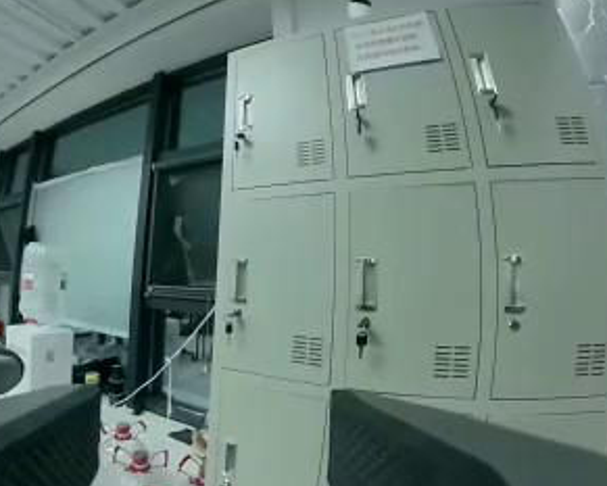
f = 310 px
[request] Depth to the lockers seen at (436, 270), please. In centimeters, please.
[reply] The camera sees the lockers seen at (436, 270) at a depth of 63.3 cm.
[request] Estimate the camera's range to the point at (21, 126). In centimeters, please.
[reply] The camera is separated from the point at (21, 126) by 215.9 cm.
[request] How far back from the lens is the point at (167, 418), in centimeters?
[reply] The point at (167, 418) appears at a camera distance of 150.3 cm.
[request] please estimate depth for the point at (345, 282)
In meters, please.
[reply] The point at (345, 282) sits 0.675 m from the camera.
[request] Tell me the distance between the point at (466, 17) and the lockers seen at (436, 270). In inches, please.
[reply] The distance separating the point at (466, 17) and the lockers seen at (436, 270) is roughly 23.8 in.
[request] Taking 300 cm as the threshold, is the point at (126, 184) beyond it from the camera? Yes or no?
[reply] No.
